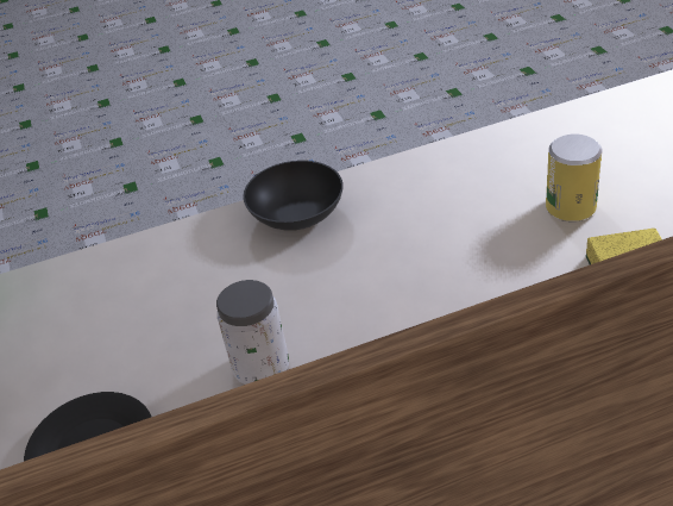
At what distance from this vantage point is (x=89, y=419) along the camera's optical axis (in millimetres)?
1136

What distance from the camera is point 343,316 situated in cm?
122.8

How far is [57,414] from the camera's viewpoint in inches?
44.73

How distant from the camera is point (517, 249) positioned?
1289 millimetres

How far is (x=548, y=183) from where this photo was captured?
1.31 meters

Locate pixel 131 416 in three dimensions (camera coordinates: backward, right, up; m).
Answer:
(-1.125, -0.254, -0.202)

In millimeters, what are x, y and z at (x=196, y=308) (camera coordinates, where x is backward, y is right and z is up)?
(-1271, -196, -78)

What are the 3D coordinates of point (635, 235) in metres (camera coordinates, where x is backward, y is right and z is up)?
(-1.231, 0.410, 0.025)

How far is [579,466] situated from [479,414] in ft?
0.45

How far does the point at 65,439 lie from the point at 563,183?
2.456ft

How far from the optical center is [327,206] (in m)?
1.40

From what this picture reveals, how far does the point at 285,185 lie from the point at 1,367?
0.50 m

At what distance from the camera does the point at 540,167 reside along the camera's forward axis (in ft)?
4.68

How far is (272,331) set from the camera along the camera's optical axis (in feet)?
3.61

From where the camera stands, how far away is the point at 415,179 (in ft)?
4.72
